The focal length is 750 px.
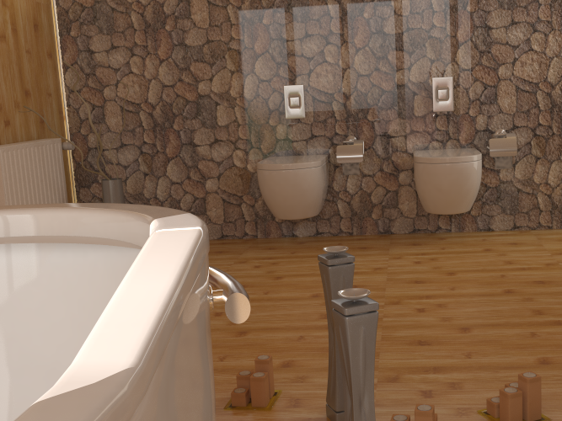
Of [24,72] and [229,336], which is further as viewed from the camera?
[24,72]

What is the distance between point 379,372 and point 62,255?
122 cm

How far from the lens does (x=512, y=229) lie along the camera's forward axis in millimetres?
4406

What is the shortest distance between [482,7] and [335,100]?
996 millimetres

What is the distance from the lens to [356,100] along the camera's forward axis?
4433 mm

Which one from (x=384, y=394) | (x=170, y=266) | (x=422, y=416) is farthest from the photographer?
(x=384, y=394)

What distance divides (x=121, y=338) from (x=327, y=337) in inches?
74.6

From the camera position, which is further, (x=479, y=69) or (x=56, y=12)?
(x=56, y=12)

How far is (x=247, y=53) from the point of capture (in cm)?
449

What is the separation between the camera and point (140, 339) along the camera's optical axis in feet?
2.92

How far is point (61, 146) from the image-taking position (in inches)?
175

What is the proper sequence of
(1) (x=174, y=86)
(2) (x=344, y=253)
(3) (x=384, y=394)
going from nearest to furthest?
1. (2) (x=344, y=253)
2. (3) (x=384, y=394)
3. (1) (x=174, y=86)

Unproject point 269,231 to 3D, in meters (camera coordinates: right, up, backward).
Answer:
(-0.07, -0.13, -4.65)

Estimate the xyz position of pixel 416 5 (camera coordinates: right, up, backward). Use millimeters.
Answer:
(784, 1186, -4286)

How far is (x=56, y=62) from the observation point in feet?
15.3

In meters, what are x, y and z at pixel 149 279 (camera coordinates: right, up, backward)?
(-0.18, -0.09, -1.02)

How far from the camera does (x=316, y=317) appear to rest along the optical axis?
9.76ft

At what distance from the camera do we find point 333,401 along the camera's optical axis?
201 centimetres

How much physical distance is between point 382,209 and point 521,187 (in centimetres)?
83

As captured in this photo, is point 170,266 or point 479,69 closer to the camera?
point 170,266

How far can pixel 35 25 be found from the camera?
443 cm

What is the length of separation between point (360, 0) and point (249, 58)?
0.74 metres

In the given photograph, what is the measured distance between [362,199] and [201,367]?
347cm
